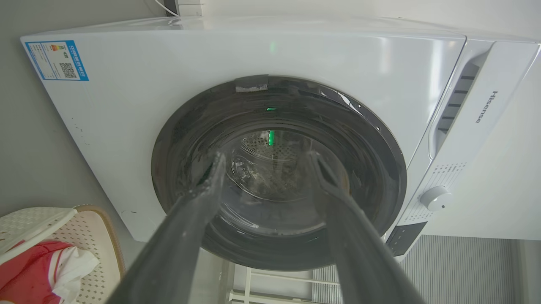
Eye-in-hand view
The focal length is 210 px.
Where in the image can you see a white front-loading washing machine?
(338, 55)

